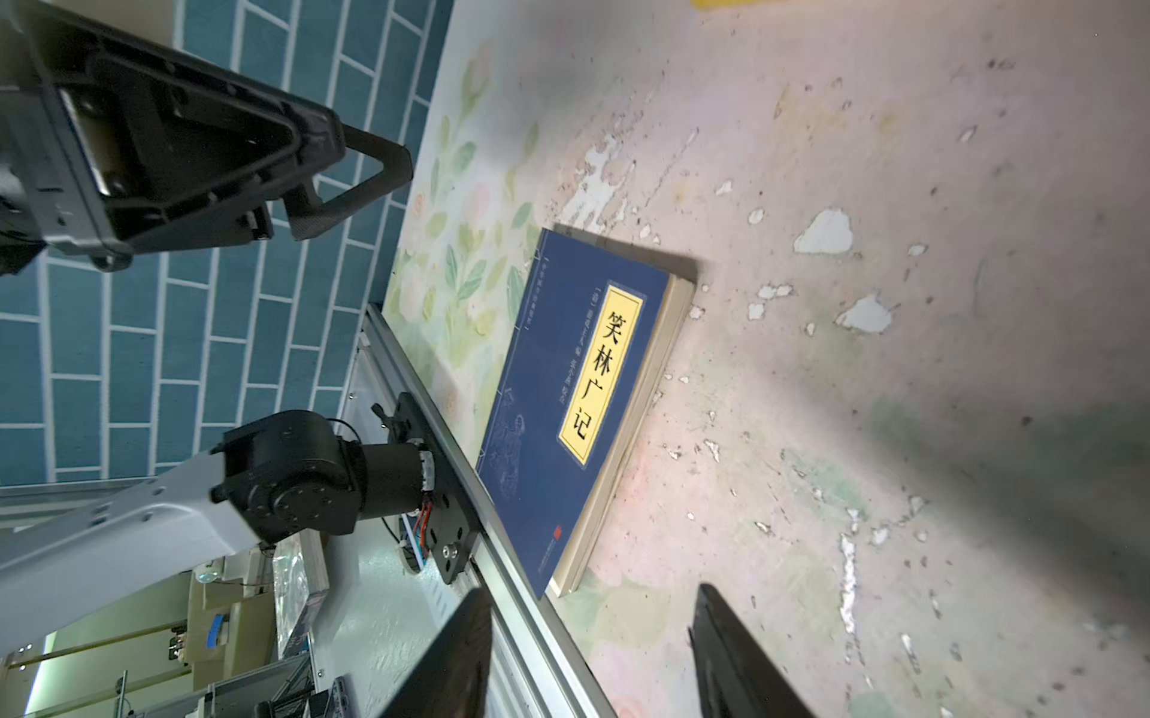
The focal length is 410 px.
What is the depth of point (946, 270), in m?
0.137
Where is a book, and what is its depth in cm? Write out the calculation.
Position in the image: (579, 398)
Endpoints: (512, 548), (620, 256)
Apparent size = √((620 - 512)² + (548 - 256)²) = 311 px
True size ≈ 19.0 cm
Depth = focal length · true size / apparent size = 410 · 19.0 / 311 = 25.0 cm
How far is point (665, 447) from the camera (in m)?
0.212
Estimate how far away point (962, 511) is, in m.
0.130
